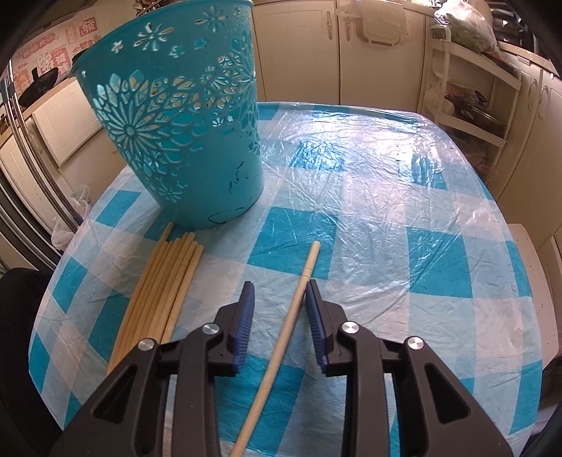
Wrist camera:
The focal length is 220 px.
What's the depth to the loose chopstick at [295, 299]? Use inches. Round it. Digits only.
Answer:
5
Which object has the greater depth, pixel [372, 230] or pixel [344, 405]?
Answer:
pixel [372, 230]
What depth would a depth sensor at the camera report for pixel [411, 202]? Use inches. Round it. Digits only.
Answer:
6
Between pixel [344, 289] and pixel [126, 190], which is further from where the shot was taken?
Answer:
pixel [126, 190]
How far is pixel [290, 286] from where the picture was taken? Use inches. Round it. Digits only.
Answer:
5
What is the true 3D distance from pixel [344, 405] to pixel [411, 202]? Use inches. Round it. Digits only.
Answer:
6
